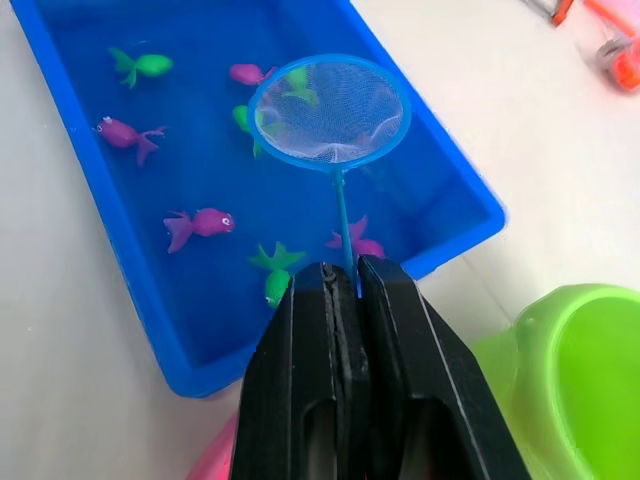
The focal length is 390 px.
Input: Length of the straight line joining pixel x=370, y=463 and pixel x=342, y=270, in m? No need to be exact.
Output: about 0.04 m
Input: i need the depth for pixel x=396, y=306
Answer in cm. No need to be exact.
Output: about 7 cm
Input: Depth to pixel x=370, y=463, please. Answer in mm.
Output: about 63 mm
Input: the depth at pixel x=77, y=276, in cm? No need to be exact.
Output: about 23 cm
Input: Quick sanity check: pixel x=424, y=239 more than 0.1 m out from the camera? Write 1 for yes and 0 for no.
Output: 1
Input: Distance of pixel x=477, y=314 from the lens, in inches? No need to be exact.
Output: about 11 in
